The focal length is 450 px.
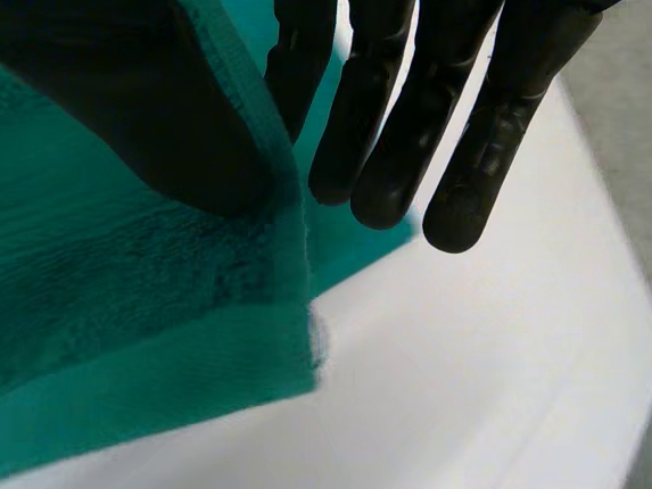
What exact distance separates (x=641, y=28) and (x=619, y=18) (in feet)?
0.086

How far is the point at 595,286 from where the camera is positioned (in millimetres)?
512

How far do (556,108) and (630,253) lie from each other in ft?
0.712

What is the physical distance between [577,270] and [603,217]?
12.2 centimetres

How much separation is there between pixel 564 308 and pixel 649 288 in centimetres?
24.1

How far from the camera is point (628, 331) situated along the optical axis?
541 mm

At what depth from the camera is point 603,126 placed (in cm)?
57.4

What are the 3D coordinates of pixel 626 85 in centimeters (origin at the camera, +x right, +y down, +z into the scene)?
(36.2, -19.2, 54.2)

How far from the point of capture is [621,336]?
52.5 centimetres

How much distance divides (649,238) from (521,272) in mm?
292

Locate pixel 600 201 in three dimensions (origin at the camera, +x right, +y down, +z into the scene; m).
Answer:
(0.349, -0.054, 0.574)

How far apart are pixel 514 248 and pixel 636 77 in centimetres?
30.1

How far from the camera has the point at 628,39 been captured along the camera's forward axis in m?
0.525

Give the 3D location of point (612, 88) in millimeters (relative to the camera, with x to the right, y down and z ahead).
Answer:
(352, -193, 552)

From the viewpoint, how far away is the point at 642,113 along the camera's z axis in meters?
0.542

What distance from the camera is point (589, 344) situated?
1.555ft

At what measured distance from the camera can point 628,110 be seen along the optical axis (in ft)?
1.803

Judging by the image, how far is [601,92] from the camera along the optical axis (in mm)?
562
